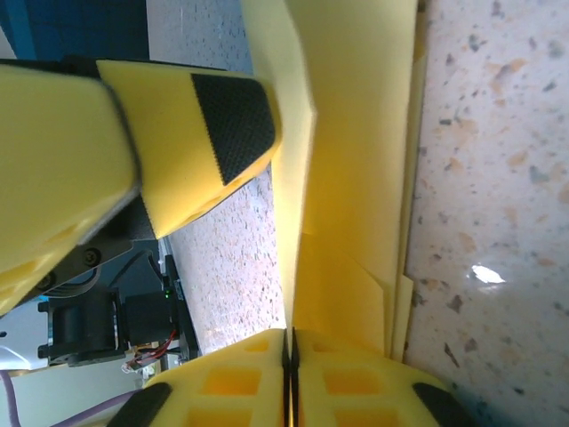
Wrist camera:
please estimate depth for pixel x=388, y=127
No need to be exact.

About 7 cm.

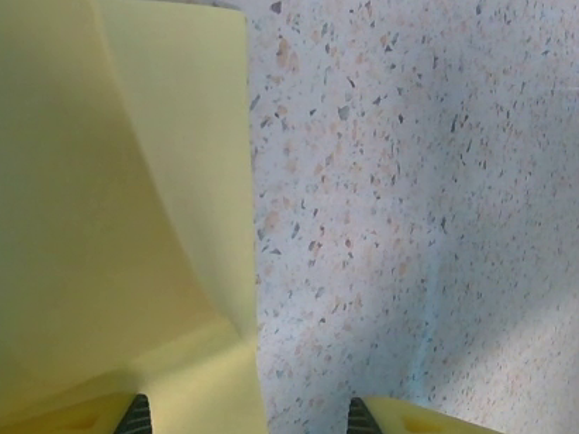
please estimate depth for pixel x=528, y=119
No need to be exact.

About 24 cm.

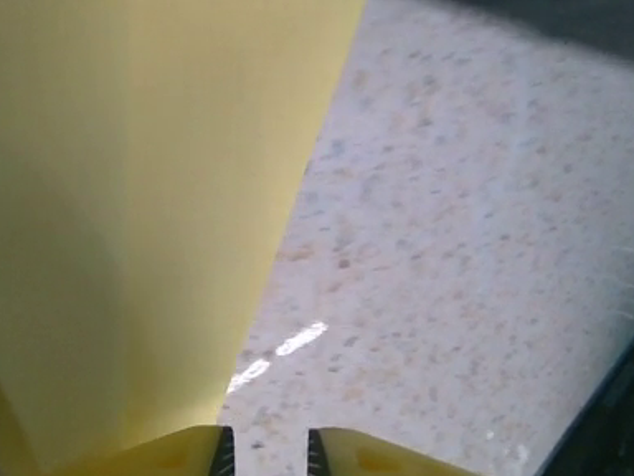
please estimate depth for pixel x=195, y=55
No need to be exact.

About 9 cm.

